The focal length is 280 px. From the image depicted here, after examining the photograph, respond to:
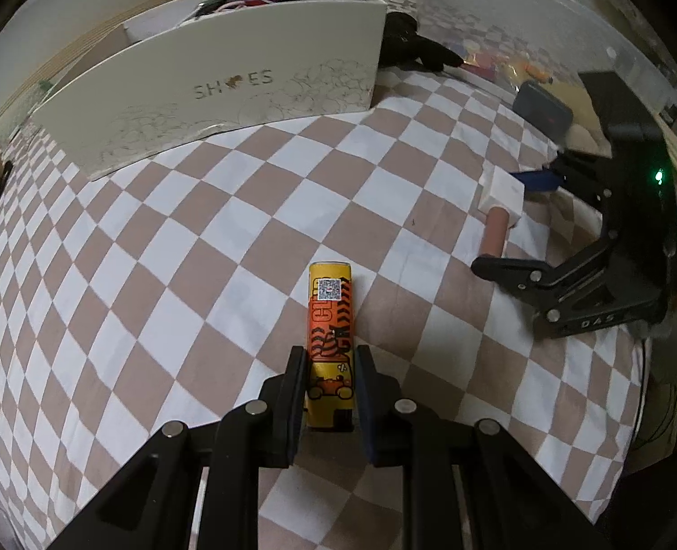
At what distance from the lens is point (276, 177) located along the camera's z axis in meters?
0.19

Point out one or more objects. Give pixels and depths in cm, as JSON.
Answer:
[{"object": "yellow-and-orange snack packet", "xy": [331, 318], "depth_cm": 12.1}, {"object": "white box marked SHOES", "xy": [214, 94], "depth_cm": 17.3}]

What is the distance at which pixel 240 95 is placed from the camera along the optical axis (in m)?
0.18

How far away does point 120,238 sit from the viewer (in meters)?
0.16

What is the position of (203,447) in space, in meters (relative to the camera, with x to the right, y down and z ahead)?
(-0.037, 0.048, 0.059)

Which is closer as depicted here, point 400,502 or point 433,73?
point 400,502

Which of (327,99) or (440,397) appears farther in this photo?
(327,99)

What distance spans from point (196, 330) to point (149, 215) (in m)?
0.11

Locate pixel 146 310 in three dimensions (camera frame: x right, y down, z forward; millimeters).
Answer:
(-122, 21, 143)

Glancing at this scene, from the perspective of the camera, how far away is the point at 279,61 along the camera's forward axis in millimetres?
164

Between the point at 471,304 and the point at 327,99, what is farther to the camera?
the point at 327,99

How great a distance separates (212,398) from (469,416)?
0.14m

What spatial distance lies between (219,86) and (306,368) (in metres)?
0.21

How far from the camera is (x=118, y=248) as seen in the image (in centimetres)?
16.0

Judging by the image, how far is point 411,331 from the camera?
0.15 meters

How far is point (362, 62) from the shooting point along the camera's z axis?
0.18 metres

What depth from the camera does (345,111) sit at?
0.23 m

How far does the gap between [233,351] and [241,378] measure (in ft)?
0.05
